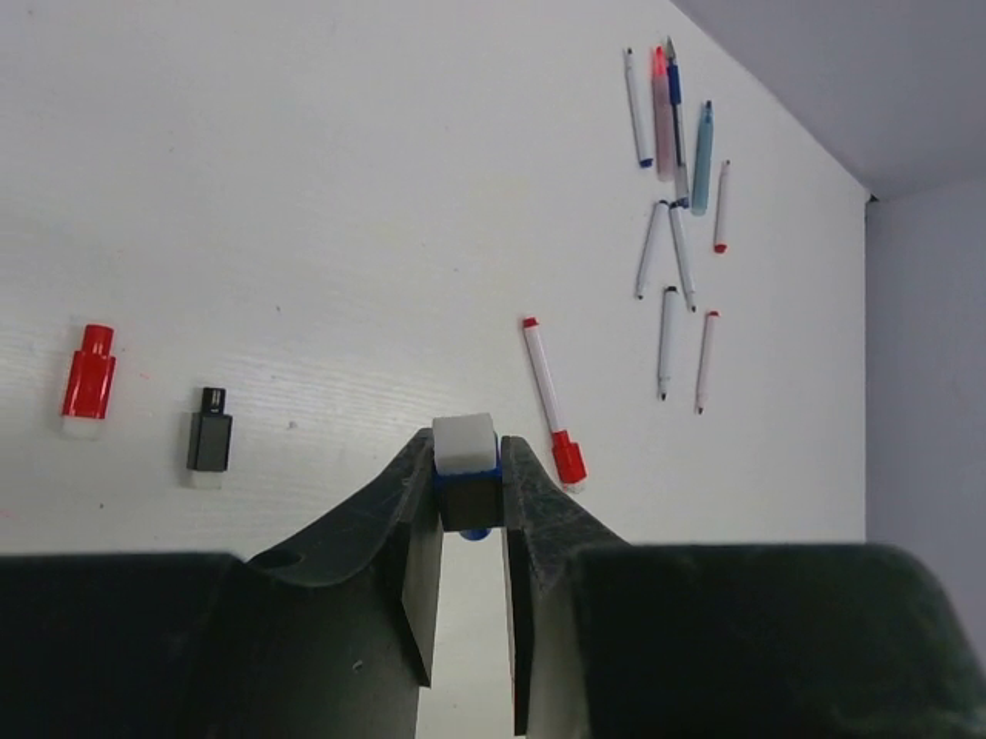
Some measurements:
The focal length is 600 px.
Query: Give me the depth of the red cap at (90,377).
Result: 8.3 in
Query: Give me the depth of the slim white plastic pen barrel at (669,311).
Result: 17.9 in
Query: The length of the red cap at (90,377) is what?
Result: 1.3 in
